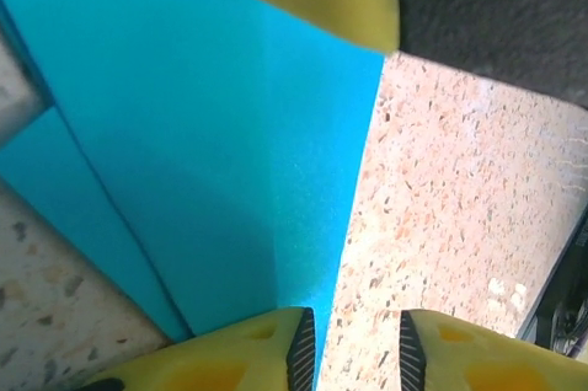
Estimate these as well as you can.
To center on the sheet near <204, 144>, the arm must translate left.
